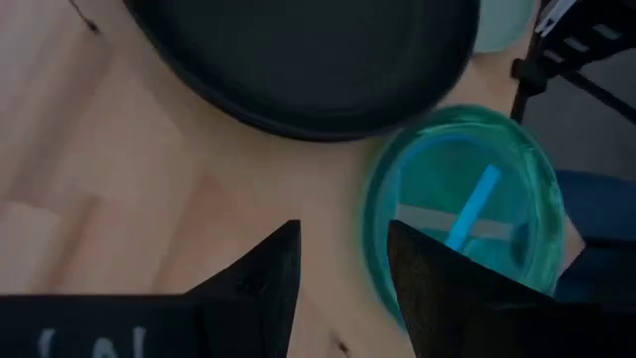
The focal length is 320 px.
Relative to my fingers, the black plate seen at (308, 60) is on my left.
The gripper's vertical error to the black plate seen at (308, 60), expressed in its own frame, is 5.8 cm up.
To be in line with the teal plate seen at (467, 214), the fingertips should slide 9.1 cm to the right.
